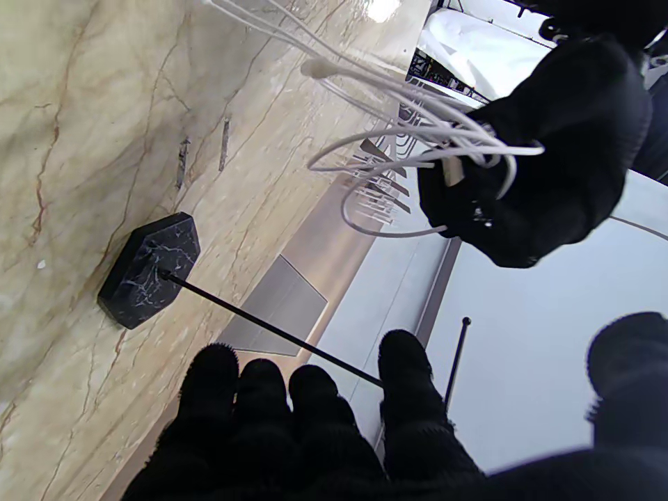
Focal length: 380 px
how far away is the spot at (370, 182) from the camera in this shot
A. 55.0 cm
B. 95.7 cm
B. 95.7 cm
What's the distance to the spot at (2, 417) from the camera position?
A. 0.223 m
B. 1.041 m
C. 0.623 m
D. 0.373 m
A. 0.223 m
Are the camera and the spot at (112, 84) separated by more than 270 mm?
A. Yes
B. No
B. No
